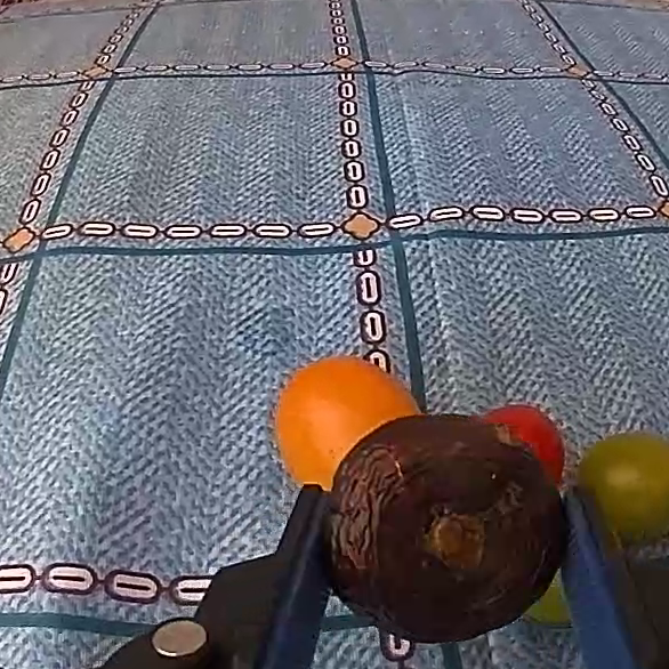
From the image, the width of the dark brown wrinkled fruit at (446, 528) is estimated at 0.037 m.
